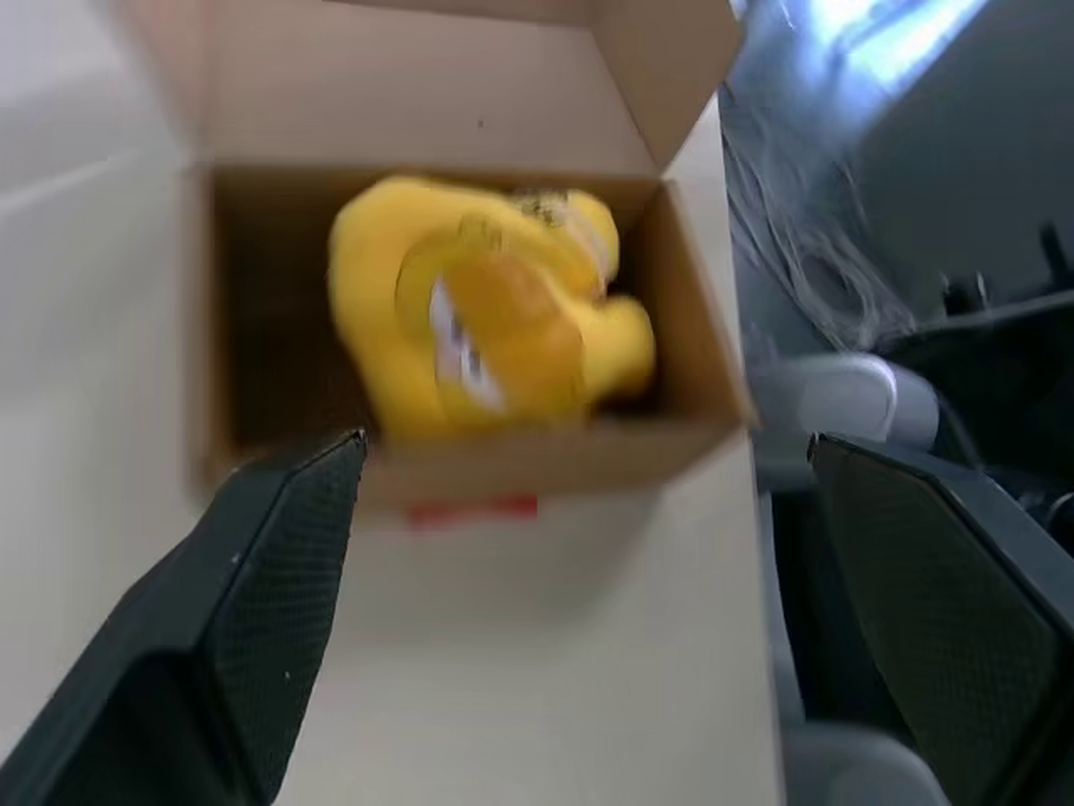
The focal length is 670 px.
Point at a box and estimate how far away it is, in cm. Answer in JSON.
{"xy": [240, 71], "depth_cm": 25.3}
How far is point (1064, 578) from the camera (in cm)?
6.2
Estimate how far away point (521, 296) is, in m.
0.19
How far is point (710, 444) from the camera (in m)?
0.20
